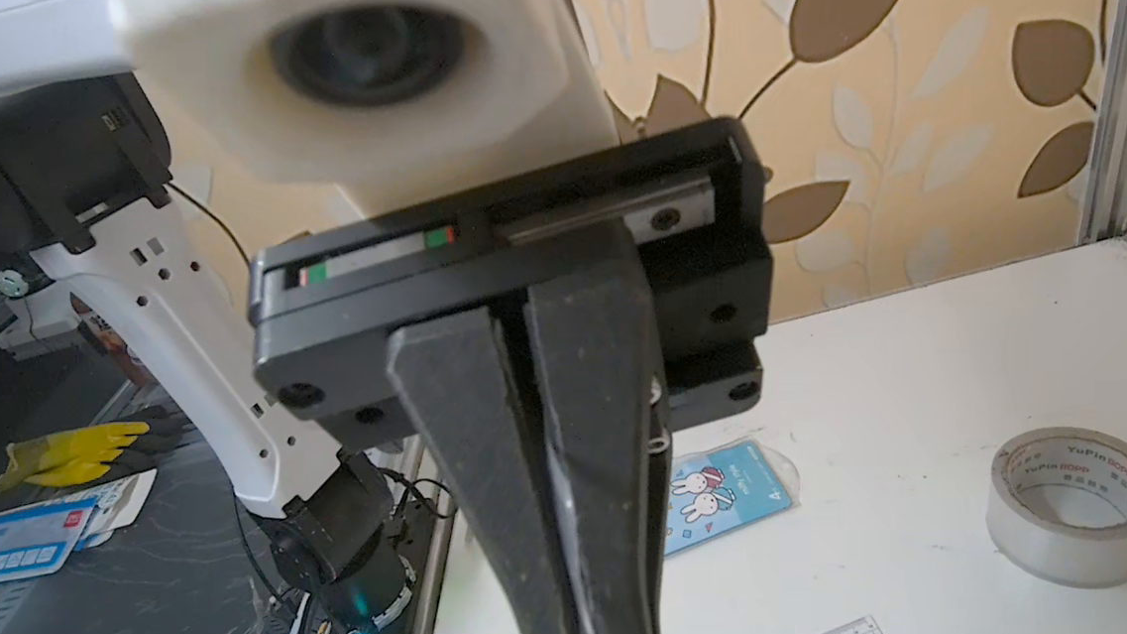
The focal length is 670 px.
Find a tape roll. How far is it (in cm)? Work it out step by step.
Position in the image: (1080, 496)
Endpoints: (1048, 579), (1097, 431)
Size in the image = sqrt((1097 - 1048)**2 + (579 - 431)**2) = 156 px
Physical size ~ 10.3 cm
Distance = focal length * physical size / size in the image = 670 * 10.3 / 156 = 44.2 cm
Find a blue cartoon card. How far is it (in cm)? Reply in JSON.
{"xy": [724, 487], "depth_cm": 56.8}
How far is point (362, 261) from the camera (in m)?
0.13
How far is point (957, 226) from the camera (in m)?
0.75
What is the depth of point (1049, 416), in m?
0.54
